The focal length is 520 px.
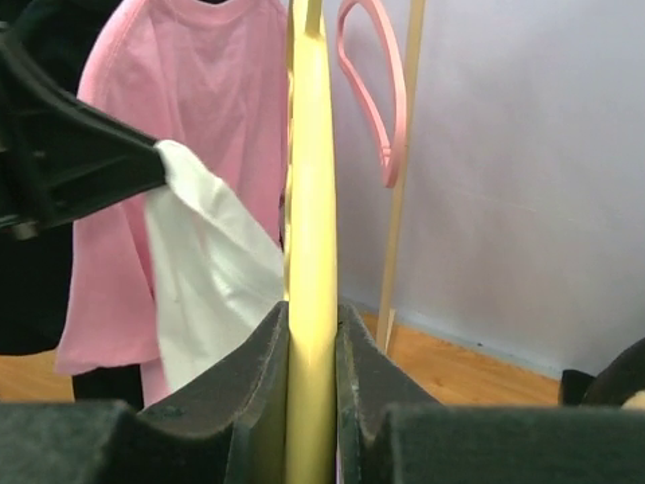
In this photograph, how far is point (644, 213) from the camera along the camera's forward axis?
61.9 centimetres

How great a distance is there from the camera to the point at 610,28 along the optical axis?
55.6 centimetres

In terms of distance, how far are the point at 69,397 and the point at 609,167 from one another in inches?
29.43

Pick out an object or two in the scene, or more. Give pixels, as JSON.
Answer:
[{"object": "yellow hanger", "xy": [311, 159]}]

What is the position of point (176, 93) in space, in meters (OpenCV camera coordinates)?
(-0.130, -0.132, 0.471)

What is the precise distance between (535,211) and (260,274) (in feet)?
1.58

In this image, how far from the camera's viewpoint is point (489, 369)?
0.76m

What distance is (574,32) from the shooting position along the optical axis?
575 mm

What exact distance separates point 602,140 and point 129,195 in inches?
21.31

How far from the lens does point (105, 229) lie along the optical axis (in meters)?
0.39

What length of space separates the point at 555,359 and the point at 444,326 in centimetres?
17.3

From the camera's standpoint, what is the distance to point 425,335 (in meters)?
0.82

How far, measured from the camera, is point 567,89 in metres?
0.60

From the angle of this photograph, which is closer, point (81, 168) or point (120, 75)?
point (81, 168)

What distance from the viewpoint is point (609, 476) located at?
31mm

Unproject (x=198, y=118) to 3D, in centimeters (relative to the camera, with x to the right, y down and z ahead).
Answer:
(-12.1, -12.0, 51.5)

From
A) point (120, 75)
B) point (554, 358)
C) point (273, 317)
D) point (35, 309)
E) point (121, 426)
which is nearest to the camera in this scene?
point (121, 426)

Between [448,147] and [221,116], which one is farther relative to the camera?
[448,147]
